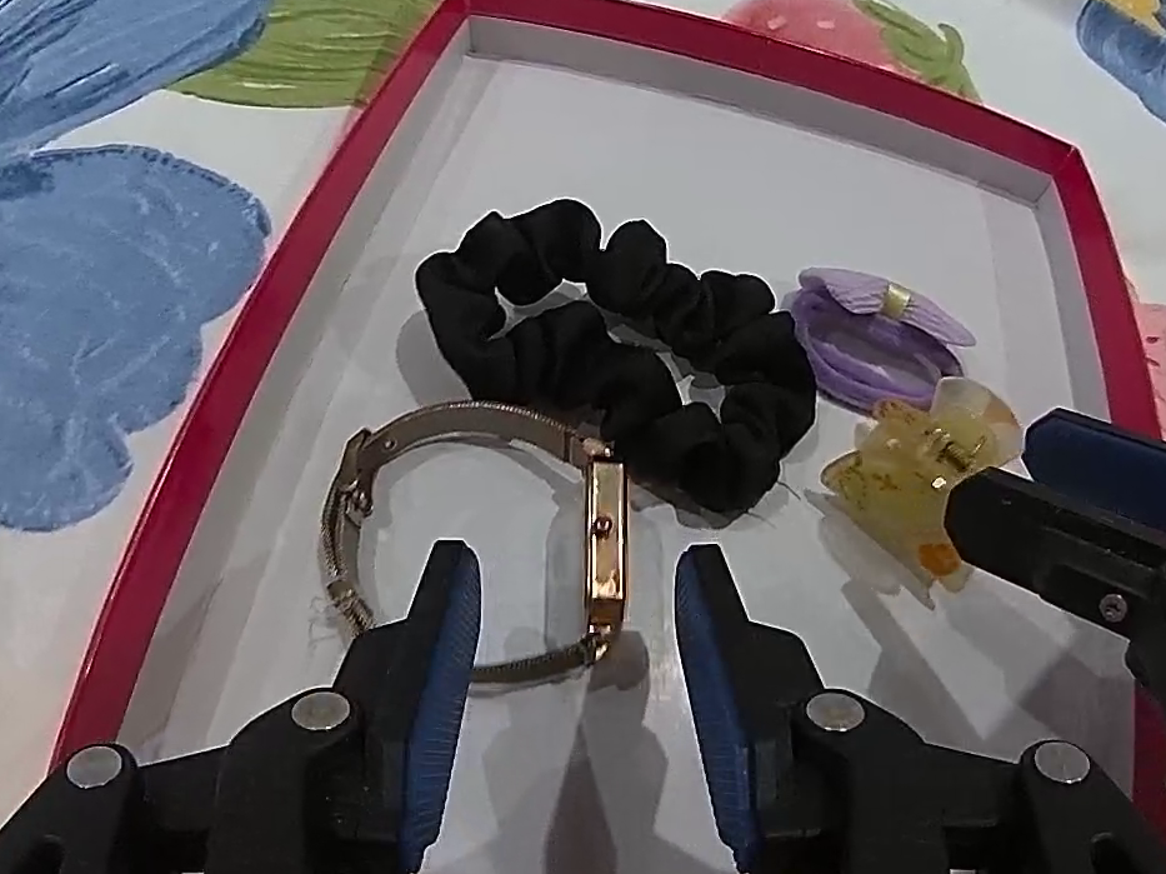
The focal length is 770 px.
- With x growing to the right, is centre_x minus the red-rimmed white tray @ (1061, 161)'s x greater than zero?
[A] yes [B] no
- [B] no
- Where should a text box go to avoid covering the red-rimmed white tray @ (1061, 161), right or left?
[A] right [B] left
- [B] left
